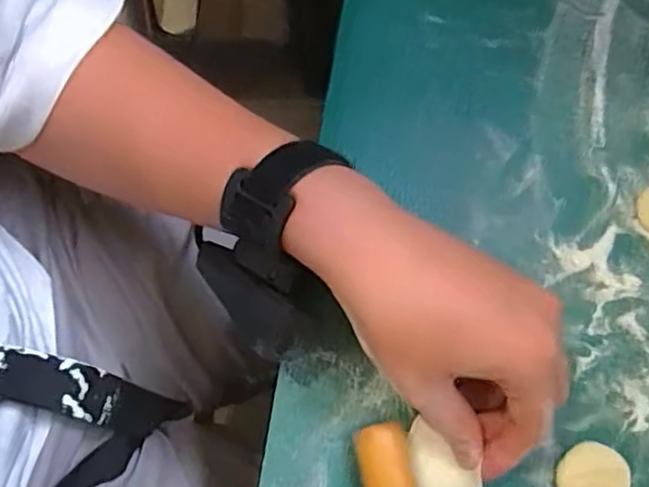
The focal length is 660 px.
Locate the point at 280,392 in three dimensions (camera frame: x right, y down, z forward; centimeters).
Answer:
(-2.3, 8.0, 35.5)

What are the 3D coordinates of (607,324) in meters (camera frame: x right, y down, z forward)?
(0.158, 0.045, 0.368)

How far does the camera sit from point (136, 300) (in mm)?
476

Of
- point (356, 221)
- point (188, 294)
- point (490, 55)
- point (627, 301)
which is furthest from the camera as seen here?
point (188, 294)

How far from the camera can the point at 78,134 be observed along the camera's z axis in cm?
35.5

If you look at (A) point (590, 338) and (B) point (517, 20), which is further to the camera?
(B) point (517, 20)

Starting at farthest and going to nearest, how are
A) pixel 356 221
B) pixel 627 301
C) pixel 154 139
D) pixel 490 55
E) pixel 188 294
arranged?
pixel 188 294 > pixel 490 55 > pixel 627 301 > pixel 154 139 > pixel 356 221

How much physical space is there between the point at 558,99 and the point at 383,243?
0.636 feet

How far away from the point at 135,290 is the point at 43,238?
0.07 metres

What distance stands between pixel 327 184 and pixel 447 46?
0.589ft

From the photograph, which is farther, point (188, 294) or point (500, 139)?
point (188, 294)

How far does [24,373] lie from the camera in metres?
0.38

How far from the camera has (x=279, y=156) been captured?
30.4 cm

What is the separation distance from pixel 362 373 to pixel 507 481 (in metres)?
0.09

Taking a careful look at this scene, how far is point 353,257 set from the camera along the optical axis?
29.0cm

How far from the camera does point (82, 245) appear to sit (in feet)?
1.57

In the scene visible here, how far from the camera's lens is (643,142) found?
15.87 inches

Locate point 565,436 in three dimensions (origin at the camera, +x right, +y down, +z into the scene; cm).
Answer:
(12.8, 10.3, 35.0)

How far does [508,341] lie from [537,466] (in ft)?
0.34

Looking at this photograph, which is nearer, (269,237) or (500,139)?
(269,237)

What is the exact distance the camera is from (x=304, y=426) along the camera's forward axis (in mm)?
351

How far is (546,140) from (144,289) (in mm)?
292

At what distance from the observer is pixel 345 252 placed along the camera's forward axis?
290 mm
